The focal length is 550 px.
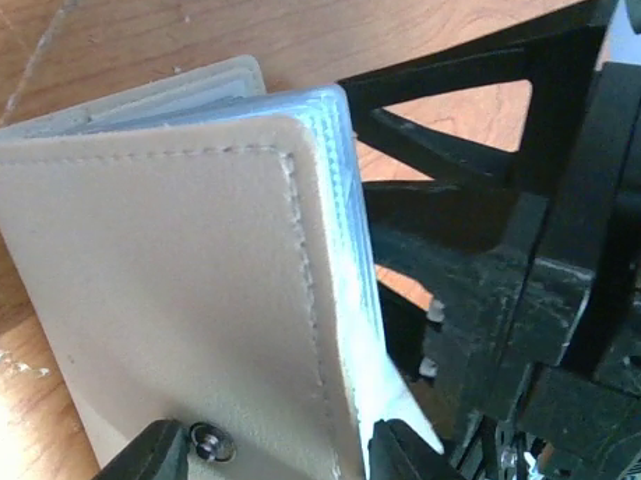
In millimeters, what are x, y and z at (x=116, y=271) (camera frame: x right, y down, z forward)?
(-35, 5, 91)

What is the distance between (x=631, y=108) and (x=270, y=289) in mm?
82

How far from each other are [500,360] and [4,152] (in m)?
0.098

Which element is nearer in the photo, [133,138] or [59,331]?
[133,138]

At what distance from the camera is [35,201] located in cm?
9.5

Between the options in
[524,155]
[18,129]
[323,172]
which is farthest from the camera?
[524,155]

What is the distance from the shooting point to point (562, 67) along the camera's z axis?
142 mm

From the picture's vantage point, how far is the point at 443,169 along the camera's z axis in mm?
181

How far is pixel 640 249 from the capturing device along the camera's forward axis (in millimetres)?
95

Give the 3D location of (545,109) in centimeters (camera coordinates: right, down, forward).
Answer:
(5.9, -3.4, 15.0)

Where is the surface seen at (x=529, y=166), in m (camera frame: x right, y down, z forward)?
(0.059, -0.021, 0.162)

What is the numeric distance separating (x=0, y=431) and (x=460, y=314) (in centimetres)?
9.7

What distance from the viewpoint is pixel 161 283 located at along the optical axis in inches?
3.43

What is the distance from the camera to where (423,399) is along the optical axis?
128 mm

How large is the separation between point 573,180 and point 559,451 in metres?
0.055

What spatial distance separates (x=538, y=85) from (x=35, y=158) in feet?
0.401

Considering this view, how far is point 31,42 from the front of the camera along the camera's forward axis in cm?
10.7

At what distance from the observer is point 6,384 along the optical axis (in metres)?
0.109

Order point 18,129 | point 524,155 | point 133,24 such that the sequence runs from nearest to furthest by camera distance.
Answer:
1. point 18,129
2. point 133,24
3. point 524,155

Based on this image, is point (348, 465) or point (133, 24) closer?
point (348, 465)

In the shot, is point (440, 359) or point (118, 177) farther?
point (440, 359)

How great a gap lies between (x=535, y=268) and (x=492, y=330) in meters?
0.016

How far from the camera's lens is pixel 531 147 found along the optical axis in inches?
6.23
